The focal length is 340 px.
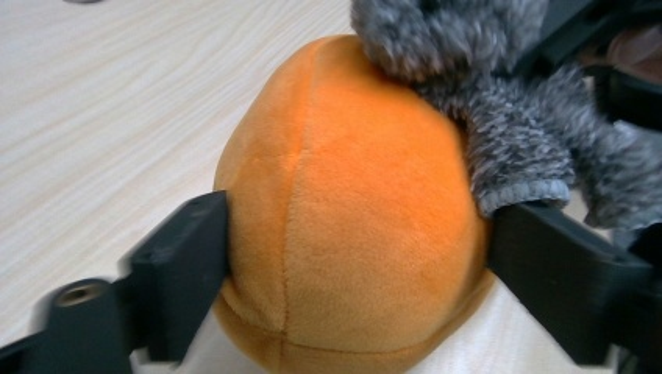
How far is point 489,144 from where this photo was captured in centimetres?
9.1

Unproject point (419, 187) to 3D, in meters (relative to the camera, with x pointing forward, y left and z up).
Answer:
(0.079, -0.021, 0.000)

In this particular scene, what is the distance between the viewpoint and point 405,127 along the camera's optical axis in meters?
0.084

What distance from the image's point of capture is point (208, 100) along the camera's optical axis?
0.267 m

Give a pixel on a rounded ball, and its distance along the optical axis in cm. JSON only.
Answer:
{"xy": [348, 226], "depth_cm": 7.6}

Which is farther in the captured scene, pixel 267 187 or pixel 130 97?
pixel 130 97

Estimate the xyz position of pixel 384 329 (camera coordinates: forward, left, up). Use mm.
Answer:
(79, -12, -33)

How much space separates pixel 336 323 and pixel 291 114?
51 mm

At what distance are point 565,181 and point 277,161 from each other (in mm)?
77

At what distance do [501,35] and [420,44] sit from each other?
23 millimetres

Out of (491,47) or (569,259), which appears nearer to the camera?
(569,259)

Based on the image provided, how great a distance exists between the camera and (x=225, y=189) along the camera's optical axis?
9.3cm

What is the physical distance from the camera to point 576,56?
105mm

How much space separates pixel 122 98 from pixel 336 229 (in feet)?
0.837

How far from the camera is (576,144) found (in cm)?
10.1

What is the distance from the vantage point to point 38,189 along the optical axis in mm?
201

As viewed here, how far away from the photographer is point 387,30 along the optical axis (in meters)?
0.097
